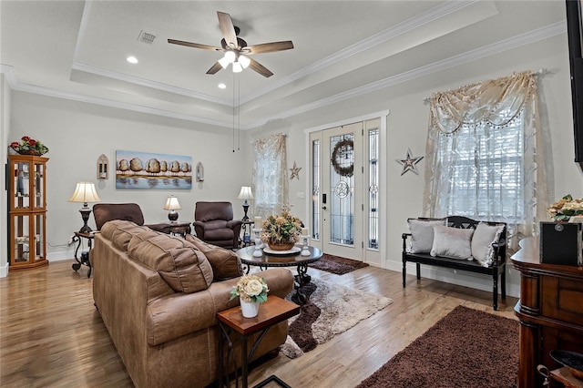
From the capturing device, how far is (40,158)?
180 inches

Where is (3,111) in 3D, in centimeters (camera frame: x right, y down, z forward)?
(-420, -120, 415)

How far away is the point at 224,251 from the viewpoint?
1.98 m

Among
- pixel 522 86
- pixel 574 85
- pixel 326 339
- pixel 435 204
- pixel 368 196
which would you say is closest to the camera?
pixel 574 85

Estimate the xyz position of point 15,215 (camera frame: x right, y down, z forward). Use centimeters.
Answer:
(-425, 33, 439)

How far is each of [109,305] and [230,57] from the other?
2.85 m

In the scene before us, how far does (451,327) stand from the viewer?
2.60 m

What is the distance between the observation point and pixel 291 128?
6352 mm

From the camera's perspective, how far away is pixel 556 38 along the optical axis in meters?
3.14

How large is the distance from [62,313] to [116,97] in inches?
157

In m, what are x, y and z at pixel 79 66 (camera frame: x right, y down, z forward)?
(-3.36, -2.02, 4.52)

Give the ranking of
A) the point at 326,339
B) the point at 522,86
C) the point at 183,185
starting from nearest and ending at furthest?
1. the point at 326,339
2. the point at 522,86
3. the point at 183,185

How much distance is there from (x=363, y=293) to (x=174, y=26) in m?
3.97

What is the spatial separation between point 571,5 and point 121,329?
3467 millimetres

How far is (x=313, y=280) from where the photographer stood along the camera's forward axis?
386 cm

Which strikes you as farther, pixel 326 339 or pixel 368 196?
pixel 368 196

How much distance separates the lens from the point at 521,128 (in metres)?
3.32

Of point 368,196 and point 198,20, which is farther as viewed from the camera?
point 368,196

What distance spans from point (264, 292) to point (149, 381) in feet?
2.45

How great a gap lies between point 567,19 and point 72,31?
4410mm

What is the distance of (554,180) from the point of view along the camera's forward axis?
313 centimetres

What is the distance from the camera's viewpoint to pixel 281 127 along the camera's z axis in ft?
21.6

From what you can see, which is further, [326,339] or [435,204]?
[435,204]
